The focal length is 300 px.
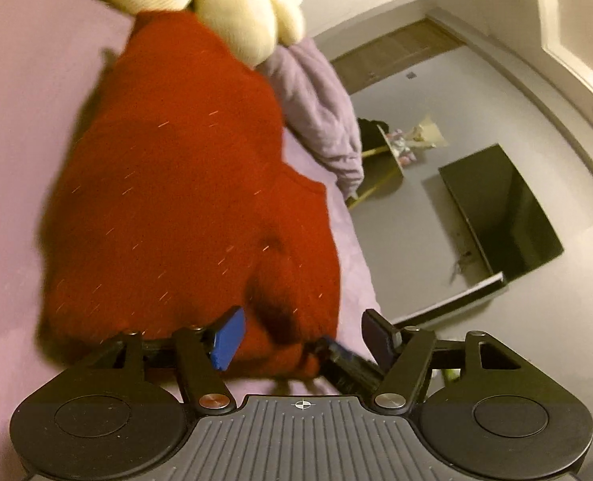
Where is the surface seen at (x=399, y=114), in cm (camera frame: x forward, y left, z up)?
(247.1, -94.0, 116.7)

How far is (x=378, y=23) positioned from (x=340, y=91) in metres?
3.350

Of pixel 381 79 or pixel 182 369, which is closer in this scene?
pixel 182 369

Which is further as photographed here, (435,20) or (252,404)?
(435,20)

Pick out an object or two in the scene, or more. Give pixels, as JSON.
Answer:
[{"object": "garment", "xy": [181, 179]}]

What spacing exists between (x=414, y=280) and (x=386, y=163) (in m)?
0.883

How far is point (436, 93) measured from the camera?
7.633 ft

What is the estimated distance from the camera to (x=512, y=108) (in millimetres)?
1869

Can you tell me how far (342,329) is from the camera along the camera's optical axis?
39.9cm

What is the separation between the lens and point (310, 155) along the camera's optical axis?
641 mm

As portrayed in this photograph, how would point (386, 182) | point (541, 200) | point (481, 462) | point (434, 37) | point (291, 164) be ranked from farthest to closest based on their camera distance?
point (434, 37) > point (386, 182) > point (541, 200) > point (291, 164) > point (481, 462)

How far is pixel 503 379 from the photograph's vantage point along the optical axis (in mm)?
59

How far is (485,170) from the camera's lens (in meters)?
1.776

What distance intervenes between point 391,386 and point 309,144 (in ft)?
2.049

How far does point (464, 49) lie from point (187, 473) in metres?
3.579

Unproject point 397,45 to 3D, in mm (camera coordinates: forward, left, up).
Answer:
(2841, -1188, 2323)

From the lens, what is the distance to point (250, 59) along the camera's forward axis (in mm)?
413

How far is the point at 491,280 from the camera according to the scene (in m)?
1.418
